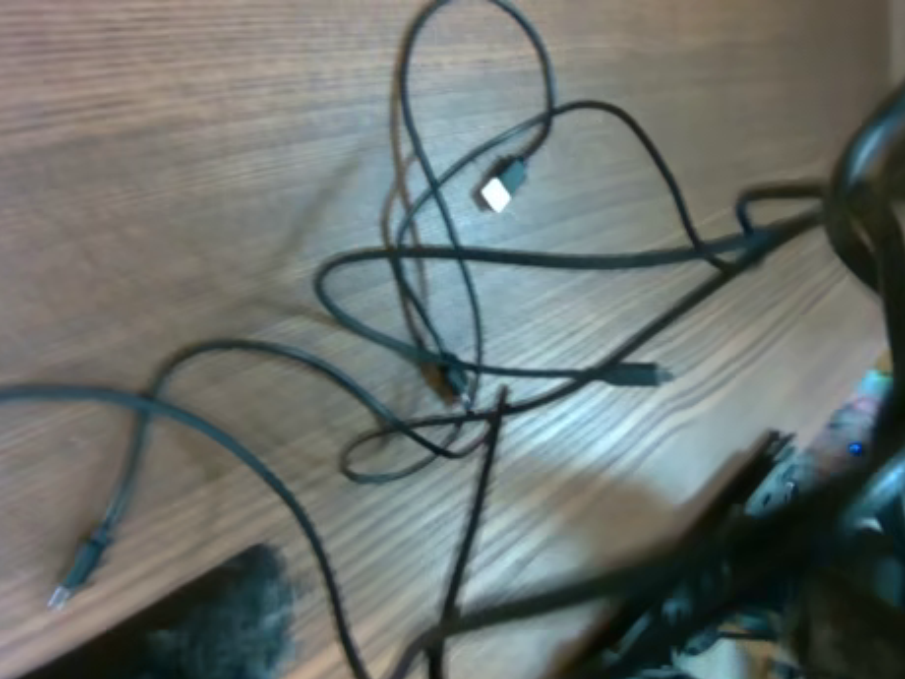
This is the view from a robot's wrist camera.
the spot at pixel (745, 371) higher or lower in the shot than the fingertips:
higher
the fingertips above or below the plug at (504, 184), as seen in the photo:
below
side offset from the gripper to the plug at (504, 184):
left 2.2 centimeters
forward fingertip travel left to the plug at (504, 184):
26.1 centimeters
